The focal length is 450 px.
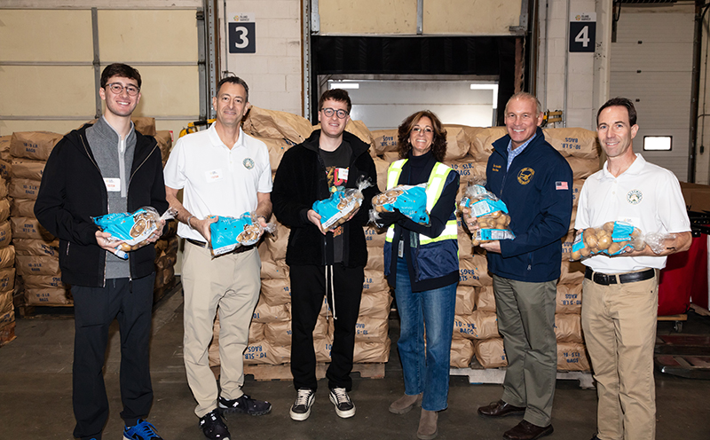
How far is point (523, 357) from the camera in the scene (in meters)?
2.90

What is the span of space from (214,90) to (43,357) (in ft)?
12.6

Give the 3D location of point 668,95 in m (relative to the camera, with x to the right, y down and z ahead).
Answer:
(5.41, -2.15, 7.83)

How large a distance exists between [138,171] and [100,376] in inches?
44.4

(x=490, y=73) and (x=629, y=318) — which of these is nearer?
(x=629, y=318)

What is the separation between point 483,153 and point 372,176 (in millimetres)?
1038

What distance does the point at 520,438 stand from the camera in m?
2.70

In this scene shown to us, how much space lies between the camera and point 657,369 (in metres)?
3.74

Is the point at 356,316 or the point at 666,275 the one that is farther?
the point at 666,275

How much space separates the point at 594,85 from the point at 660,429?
462 centimetres

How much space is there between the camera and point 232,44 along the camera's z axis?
6051 millimetres

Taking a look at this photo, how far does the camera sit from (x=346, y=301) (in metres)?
2.88

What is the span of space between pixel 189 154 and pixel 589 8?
5732 millimetres

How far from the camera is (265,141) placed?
336cm

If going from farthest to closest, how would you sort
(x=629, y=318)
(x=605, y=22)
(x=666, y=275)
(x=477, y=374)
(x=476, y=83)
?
(x=476, y=83) → (x=605, y=22) → (x=666, y=275) → (x=477, y=374) → (x=629, y=318)

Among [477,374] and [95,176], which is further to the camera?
[477,374]

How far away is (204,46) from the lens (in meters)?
6.20

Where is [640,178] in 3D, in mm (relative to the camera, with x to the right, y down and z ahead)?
(1453, -210, 2314)

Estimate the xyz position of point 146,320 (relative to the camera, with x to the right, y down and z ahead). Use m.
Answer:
(-1.18, 0.57, 2.57)

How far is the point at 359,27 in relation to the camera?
242 inches

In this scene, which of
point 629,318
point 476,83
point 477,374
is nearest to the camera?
point 629,318

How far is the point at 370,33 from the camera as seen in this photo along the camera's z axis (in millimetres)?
6191

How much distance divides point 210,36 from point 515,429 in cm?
582
